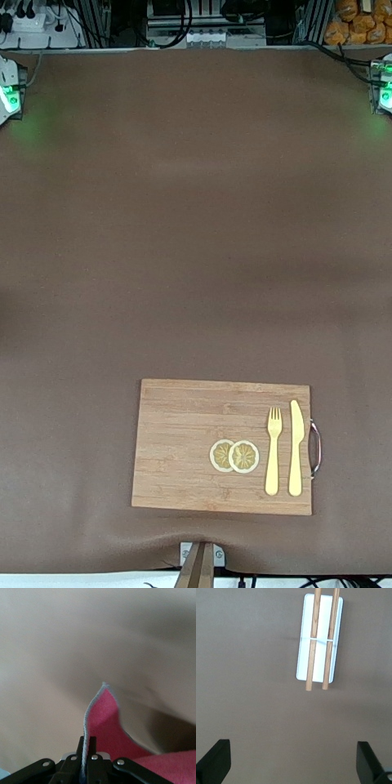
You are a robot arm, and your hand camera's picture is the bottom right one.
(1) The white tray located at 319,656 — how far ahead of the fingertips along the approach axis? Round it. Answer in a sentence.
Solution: The white tray located at 319,656 lies ahead of the gripper tips, along the gripper axis, by 40 cm.
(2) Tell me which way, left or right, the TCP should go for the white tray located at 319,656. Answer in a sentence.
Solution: To reach the white tray located at 319,656, the hand has to go right.
